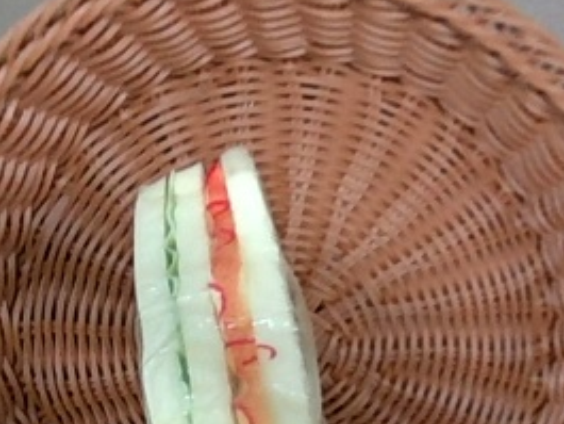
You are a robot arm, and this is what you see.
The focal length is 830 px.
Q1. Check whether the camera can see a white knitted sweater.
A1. no

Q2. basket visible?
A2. yes

